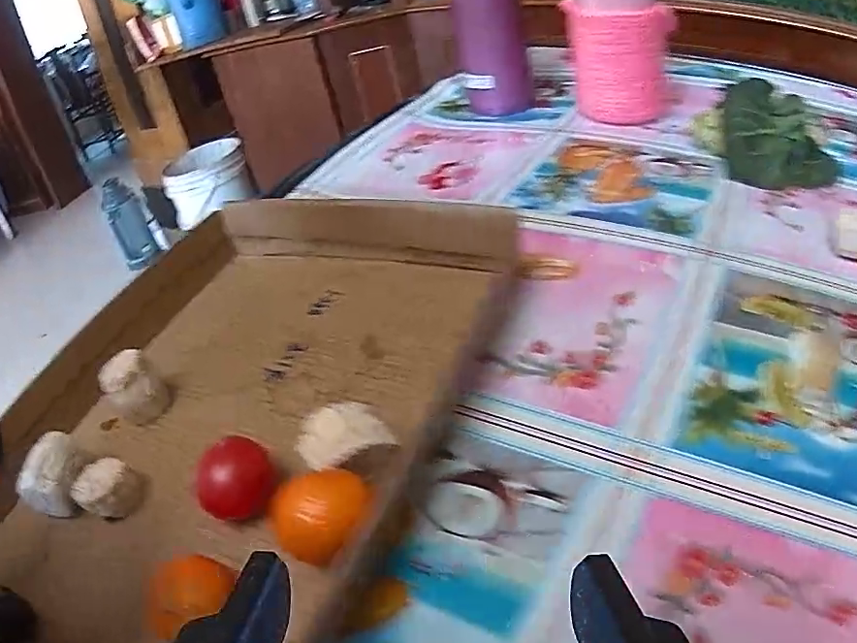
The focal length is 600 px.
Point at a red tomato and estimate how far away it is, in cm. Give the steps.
Location: (236, 477)
Edge pixels: (218, 519), (253, 439)
Size in the image = sqrt((253 - 218)^2 + (519 - 439)^2) = 87 px
Actual size ≈ 3.2 cm
Distance from the camera = focal length * actual size / size in the image = 600 * 3.2 / 87 = 22.1 cm
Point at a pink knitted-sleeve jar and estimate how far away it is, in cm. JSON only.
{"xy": [617, 31], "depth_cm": 37.2}
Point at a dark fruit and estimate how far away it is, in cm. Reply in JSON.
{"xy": [8, 615], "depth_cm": 18.6}
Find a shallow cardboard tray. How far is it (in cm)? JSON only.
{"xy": [379, 244], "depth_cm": 32.8}
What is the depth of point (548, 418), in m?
0.236
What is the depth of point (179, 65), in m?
1.729
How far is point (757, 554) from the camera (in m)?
0.176
